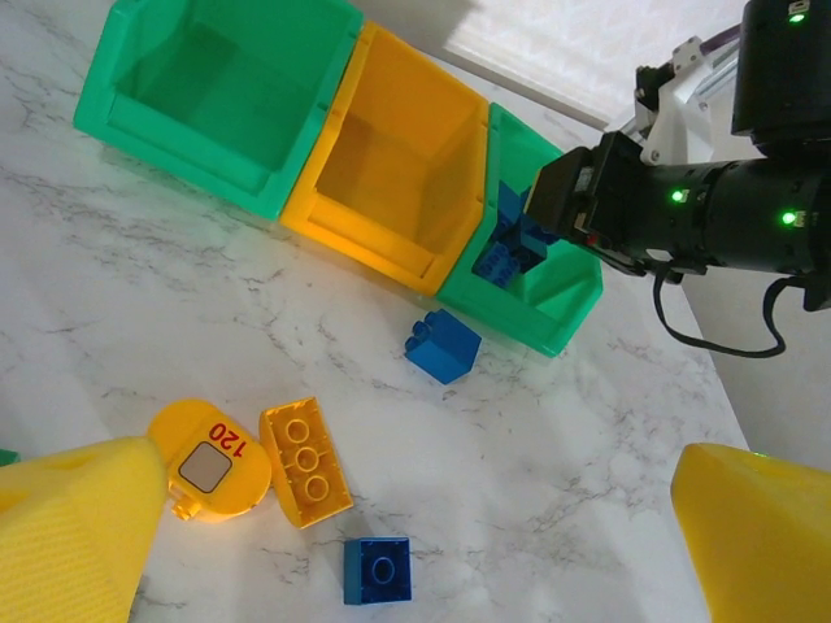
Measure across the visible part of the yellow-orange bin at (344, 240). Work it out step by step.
Physical span ≈ 12.2 cm
Edge pixels: (323, 126), (484, 196)
Apparent span = sqrt((484 - 323)^2 + (196 - 126)^2) = 176 px
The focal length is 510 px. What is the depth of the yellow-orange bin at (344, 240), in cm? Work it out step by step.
Distance from the camera = focal length * physical span / apparent span = 510 * 12.2 / 176 = 35.4 cm
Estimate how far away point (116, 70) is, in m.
0.272
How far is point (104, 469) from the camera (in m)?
0.079
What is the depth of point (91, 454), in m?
0.084
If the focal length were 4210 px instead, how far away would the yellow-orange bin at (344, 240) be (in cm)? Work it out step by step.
Distance from the camera = focal length * physical span / apparent span = 4210 * 12.2 / 176 = 291.8 cm
